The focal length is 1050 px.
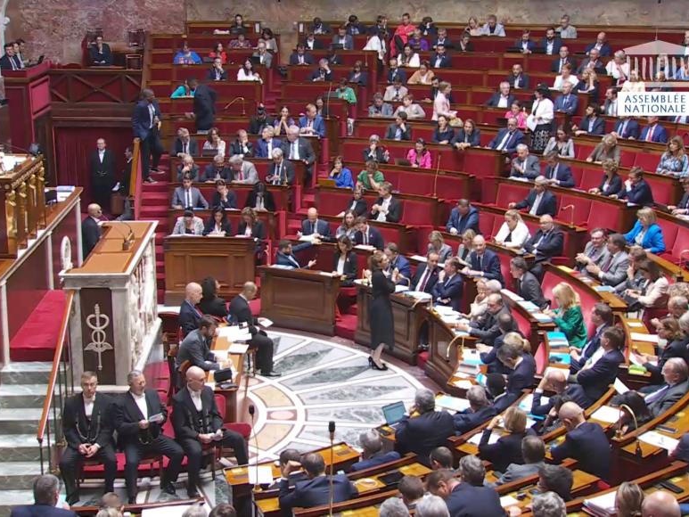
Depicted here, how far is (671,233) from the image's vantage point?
1119 cm

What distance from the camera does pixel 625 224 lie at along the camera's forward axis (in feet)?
38.5

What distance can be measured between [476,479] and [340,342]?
6233mm

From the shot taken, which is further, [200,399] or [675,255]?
[675,255]

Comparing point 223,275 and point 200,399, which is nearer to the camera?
point 200,399

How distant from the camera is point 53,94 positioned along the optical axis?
17.0m

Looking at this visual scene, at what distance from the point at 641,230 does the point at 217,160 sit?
18.8 ft

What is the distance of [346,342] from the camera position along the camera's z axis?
12197 mm

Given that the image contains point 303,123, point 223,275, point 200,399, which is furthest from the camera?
point 303,123

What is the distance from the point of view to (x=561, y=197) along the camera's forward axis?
41.3 ft

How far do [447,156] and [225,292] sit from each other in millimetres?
3623

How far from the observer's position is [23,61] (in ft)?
60.4

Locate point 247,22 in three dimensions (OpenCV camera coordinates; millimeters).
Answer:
(-1837, -4457, 19909)

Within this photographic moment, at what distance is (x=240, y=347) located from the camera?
32.0 feet

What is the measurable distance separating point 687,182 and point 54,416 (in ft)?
22.7

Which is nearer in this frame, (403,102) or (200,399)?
(200,399)

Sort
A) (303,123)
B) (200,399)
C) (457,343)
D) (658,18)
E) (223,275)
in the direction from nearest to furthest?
(200,399) < (457,343) < (223,275) < (303,123) < (658,18)

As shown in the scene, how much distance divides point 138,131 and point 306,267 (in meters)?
3.82

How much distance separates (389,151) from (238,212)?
2.49m

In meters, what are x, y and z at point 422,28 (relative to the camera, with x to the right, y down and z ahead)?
(1.36, -4.05, 18.56)

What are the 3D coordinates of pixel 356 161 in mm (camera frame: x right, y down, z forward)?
(162, -1358, 14810)

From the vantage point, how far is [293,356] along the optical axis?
1173 cm

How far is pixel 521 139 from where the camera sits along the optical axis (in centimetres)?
1414
